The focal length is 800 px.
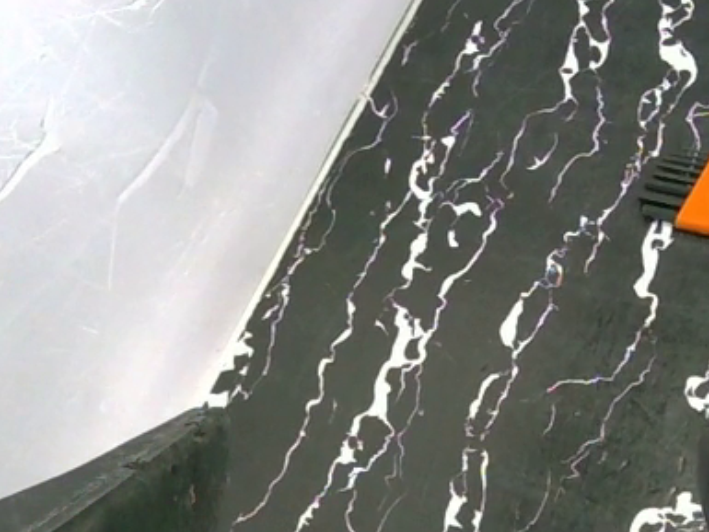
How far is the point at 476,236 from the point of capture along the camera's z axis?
444 mm

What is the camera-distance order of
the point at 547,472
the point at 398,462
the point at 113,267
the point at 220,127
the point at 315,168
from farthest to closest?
the point at 315,168 > the point at 220,127 > the point at 113,267 > the point at 398,462 > the point at 547,472

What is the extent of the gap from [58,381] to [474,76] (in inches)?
11.58

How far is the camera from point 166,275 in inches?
18.30

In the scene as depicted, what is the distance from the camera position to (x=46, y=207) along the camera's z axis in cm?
39.3

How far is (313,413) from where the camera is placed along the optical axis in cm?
43.0

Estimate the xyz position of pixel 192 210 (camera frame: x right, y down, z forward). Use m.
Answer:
(-0.089, -0.030, 0.470)

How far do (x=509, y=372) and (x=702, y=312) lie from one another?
0.334 feet

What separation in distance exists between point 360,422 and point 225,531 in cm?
8.9

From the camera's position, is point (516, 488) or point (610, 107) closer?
point (516, 488)

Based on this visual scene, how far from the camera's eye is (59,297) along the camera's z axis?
0.409 m

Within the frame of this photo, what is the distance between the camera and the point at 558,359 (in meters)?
0.393

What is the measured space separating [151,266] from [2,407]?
104 millimetres

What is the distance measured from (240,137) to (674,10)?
0.269m

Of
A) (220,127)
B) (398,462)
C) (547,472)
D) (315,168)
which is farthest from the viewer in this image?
(315,168)

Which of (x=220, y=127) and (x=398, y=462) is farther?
(x=220, y=127)

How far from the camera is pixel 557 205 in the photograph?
43.5 cm

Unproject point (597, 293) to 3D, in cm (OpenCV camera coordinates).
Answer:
(12.7, 1.4, 40.2)

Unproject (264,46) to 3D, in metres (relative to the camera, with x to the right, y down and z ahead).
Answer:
(-0.050, -0.126, 0.487)

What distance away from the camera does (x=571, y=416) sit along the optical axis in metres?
0.376

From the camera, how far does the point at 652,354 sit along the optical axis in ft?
1.234

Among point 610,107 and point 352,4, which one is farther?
point 352,4

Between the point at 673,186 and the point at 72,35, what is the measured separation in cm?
29.8
